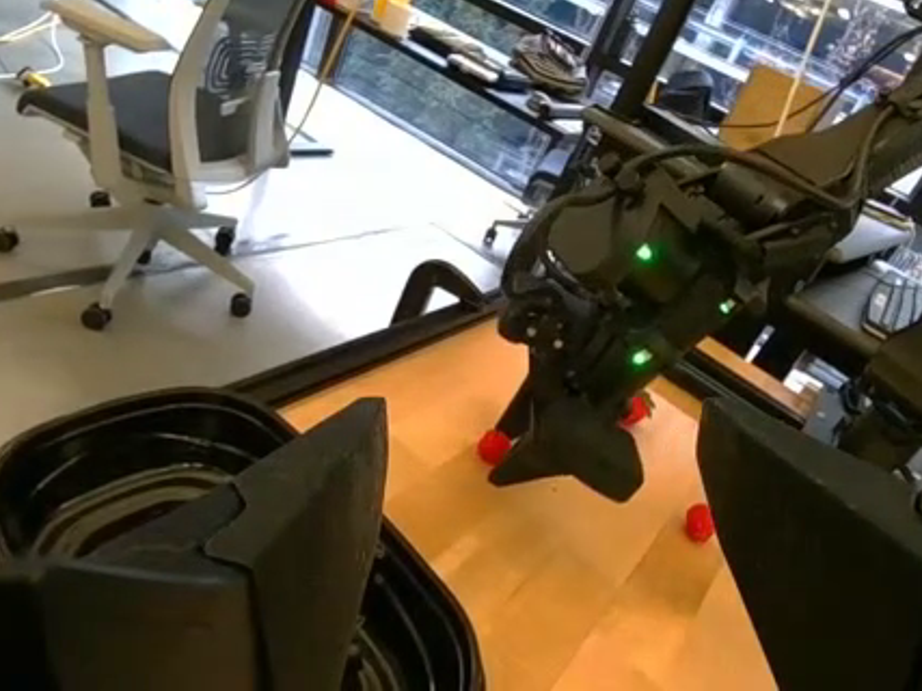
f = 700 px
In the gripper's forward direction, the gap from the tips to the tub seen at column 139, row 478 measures 210 mm.
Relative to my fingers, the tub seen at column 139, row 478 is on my left.
